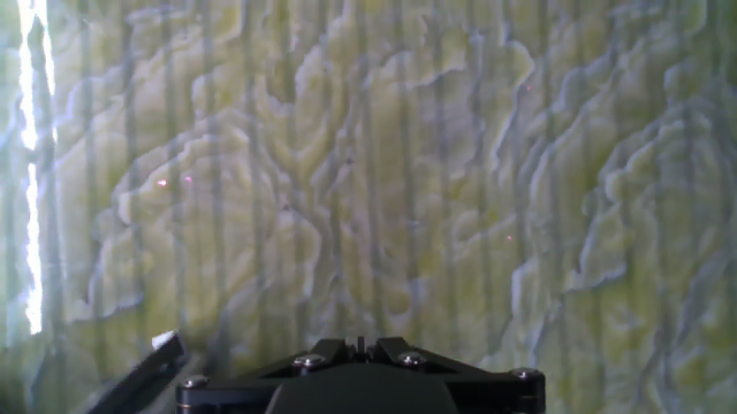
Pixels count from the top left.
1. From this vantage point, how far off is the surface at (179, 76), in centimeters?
The depth is 53.1 centimeters.
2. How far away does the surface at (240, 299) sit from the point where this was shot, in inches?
Roughly 21.0 inches.
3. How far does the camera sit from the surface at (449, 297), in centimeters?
The surface at (449, 297) sits about 55.4 centimeters away.
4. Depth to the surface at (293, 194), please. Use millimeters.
That's 540 millimeters.
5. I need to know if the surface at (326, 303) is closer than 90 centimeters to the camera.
Yes.
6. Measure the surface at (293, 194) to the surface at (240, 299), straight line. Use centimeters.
Somewhere around 12.0 centimeters.
